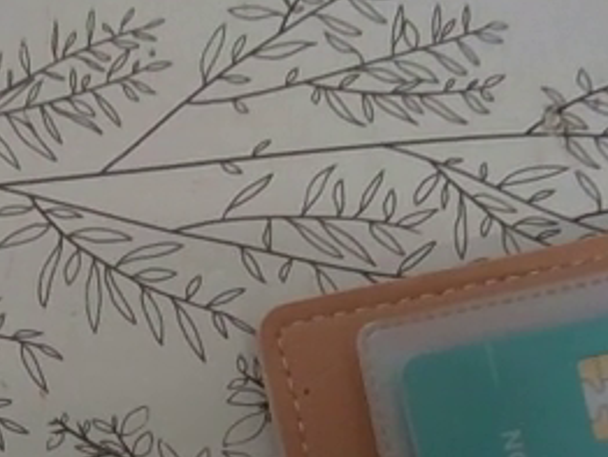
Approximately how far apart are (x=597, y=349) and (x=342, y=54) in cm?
5.5

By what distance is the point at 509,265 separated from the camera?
139 millimetres

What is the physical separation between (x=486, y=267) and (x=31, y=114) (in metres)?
0.07

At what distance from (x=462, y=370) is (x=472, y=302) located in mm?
13

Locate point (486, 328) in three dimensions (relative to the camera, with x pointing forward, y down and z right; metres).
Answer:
(0.137, 0.015, 0.026)

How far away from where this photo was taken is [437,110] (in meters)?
0.14

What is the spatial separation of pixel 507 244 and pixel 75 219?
0.206ft

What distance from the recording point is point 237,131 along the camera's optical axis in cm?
13.8

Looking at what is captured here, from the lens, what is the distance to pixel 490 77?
0.477 feet

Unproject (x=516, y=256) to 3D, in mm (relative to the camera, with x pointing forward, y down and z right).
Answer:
(140, 4, 30)

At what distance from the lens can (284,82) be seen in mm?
141

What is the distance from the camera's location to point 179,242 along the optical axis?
13.4 centimetres

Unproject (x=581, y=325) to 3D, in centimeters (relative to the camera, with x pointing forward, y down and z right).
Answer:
(13.1, 1.4, 3.7)

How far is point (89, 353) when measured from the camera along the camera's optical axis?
0.13m

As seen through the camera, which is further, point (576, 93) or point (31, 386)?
point (576, 93)

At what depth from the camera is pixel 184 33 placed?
0.14 metres

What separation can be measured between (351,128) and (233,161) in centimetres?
1.8

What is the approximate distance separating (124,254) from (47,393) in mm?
23

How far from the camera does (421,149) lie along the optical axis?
0.464ft
